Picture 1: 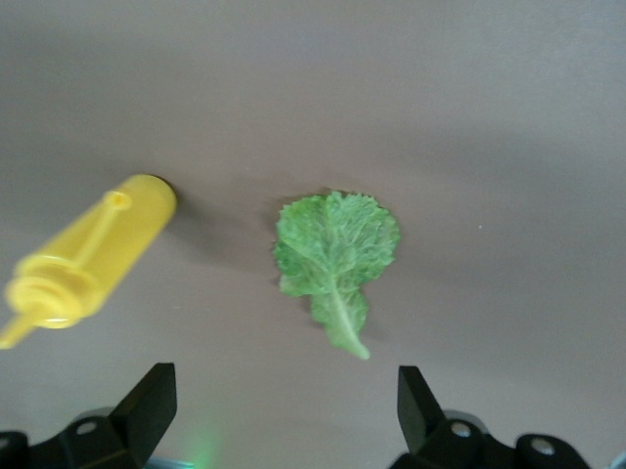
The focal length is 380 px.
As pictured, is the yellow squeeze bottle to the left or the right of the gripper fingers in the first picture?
left
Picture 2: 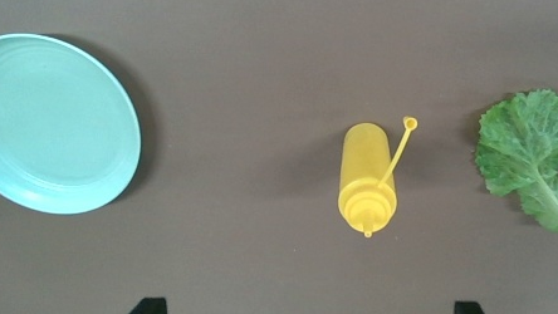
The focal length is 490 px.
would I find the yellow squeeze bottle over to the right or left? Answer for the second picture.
right
